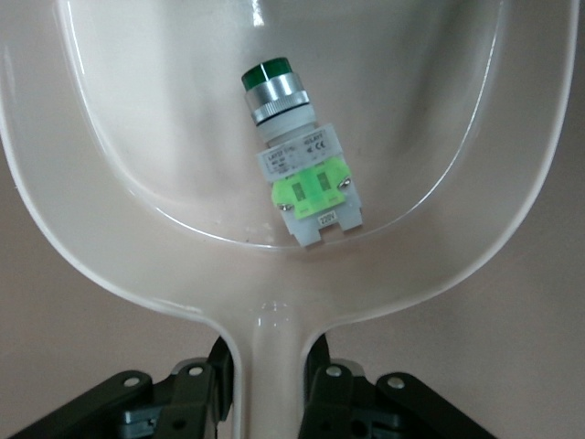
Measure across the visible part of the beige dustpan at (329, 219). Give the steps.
Actual size: about 20.5 cm
Edge pixels: (34, 219), (522, 219)
Size in the image = 522 - 34 = 488 px
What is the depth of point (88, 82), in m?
0.19
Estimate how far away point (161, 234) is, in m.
0.19
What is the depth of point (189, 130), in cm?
20.4
